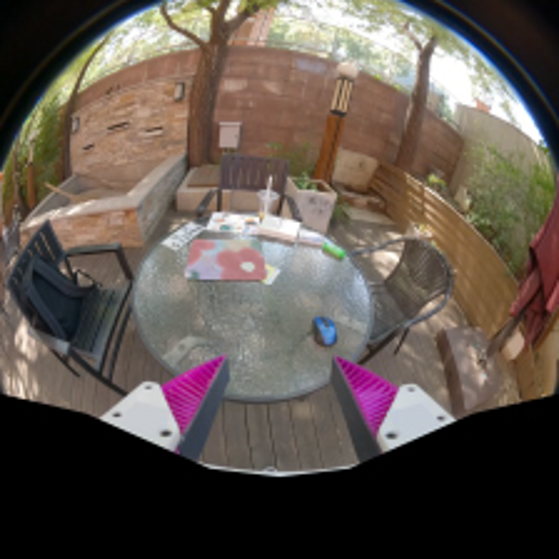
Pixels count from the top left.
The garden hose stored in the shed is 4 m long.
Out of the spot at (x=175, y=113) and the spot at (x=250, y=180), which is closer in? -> spot at (x=250, y=180)
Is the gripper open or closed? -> Open
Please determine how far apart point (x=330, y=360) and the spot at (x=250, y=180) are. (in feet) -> 4.4
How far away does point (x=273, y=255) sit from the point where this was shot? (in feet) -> 2.5
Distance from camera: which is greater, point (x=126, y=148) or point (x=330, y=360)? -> point (x=126, y=148)
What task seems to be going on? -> Picking up items from a table
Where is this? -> An outdoor patio with wooden decking
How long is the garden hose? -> The garden hose is 4 m long.
